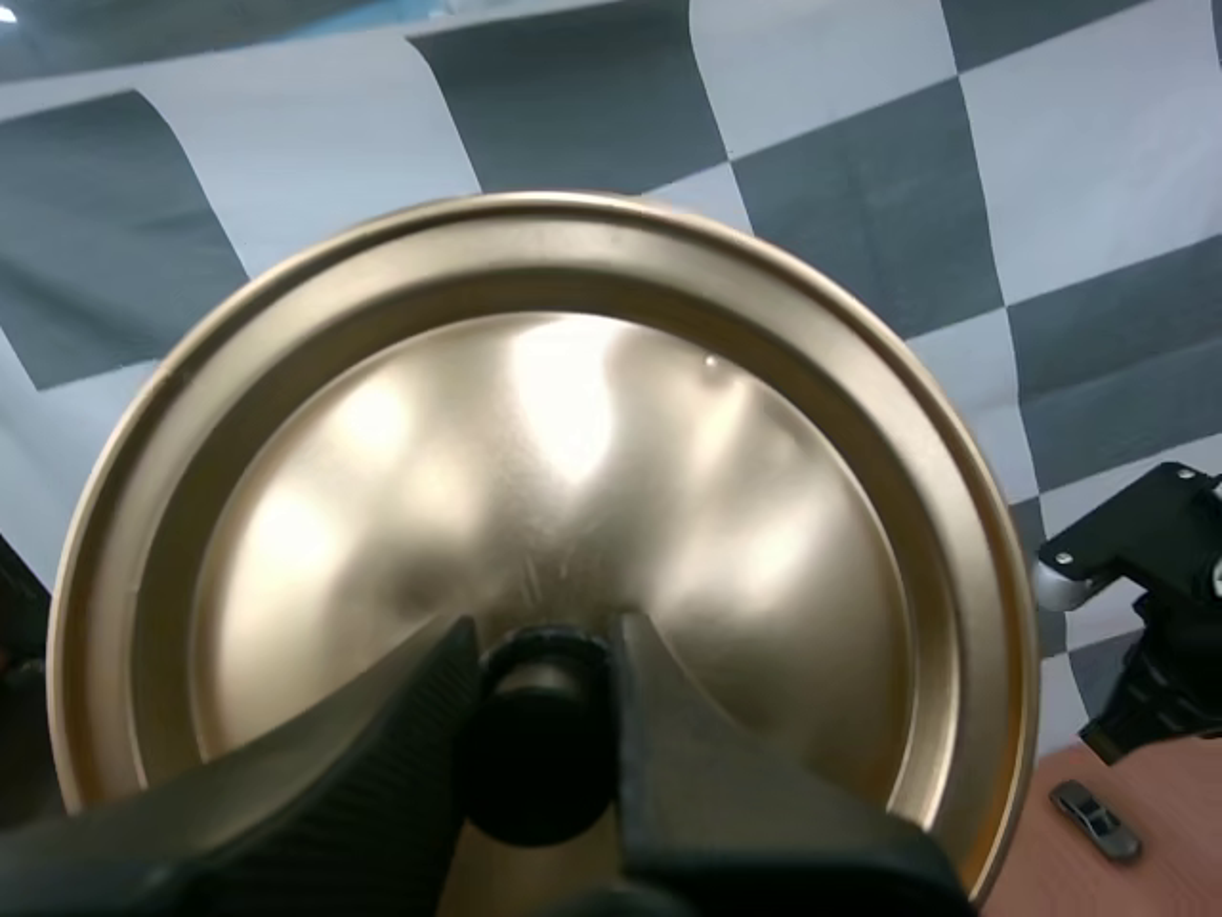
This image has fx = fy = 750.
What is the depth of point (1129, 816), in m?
0.594
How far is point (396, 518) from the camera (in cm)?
15.0
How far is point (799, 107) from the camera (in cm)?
47.7
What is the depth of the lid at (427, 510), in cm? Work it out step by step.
Actual size ~ 17.9 cm
Opposite edges: (93, 478), (1022, 567)
Size in pixels = sqrt((1022 - 93)**2 + (567 - 478)**2) = 933 px
Distance from the camera = focal length * actual size / size in pixels = 750 * 17.9 / 933 = 14.4 cm
